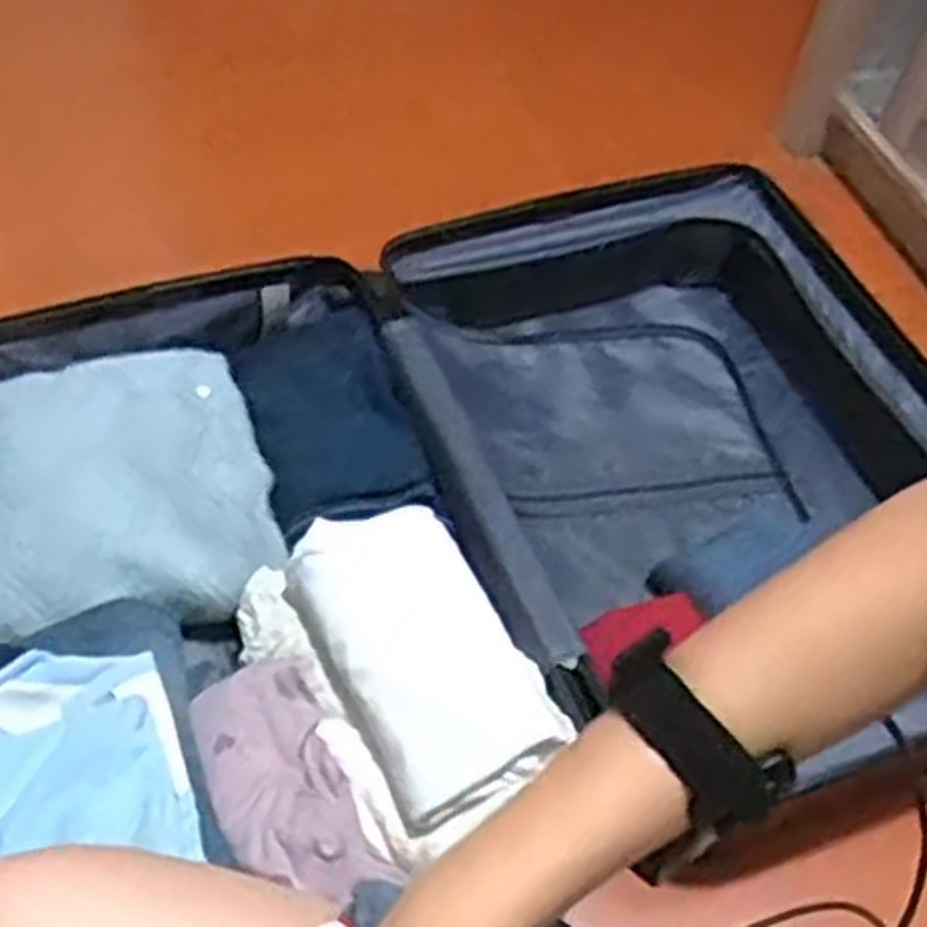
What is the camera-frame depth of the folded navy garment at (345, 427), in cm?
97.4
